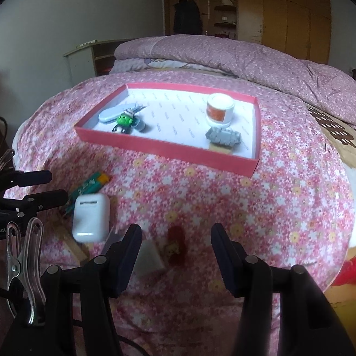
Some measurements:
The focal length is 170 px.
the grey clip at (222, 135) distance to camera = 0.220 m
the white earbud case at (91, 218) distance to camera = 0.152 m
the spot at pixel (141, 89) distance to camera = 0.331 m
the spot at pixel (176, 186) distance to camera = 0.195 m
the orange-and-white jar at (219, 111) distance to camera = 0.220 m
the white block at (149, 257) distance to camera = 0.127 m
